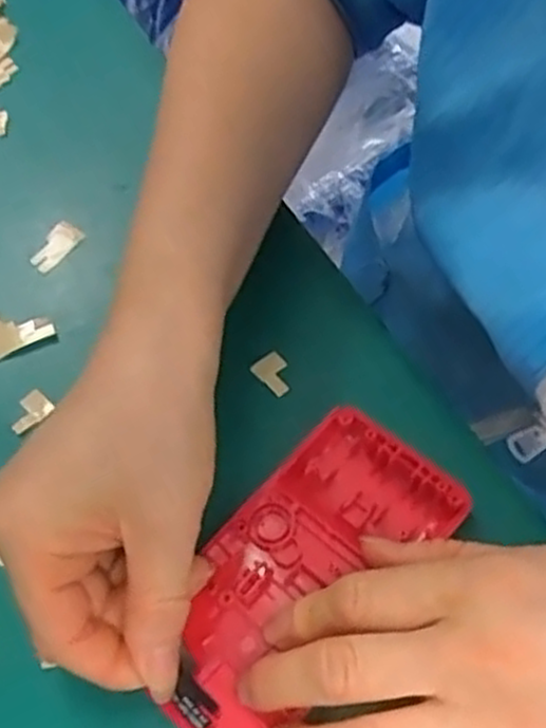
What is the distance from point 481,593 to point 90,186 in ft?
1.096

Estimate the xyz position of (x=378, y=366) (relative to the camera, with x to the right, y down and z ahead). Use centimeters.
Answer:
(4.3, 0.1, 33.8)

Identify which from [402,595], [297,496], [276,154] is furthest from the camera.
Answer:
[276,154]

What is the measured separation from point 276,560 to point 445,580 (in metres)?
0.070

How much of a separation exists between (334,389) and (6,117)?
22.7cm

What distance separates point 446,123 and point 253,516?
15.4cm

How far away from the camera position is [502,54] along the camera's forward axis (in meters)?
0.261

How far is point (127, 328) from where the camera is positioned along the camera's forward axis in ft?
0.861

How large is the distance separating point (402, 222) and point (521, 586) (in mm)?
245

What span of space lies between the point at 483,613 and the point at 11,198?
0.340 meters

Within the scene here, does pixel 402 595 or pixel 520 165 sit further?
pixel 520 165

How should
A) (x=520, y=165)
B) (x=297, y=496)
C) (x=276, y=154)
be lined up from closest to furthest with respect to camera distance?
1. (x=520, y=165)
2. (x=297, y=496)
3. (x=276, y=154)

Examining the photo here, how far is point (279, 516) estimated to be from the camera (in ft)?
0.971

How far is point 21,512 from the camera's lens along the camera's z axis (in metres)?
0.239

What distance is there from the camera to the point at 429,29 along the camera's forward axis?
277mm

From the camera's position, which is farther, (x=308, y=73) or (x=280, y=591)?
(x=308, y=73)

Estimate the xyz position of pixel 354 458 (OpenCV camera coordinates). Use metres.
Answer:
(0.031, 0.035, 0.311)

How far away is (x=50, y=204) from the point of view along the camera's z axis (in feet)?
1.533

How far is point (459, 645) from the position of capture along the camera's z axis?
0.225m

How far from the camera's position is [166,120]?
0.315 meters

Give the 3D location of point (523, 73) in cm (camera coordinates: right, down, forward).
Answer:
(7.7, -8.9, 25.5)

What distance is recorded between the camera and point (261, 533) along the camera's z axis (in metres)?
0.294

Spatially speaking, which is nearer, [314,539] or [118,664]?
[118,664]
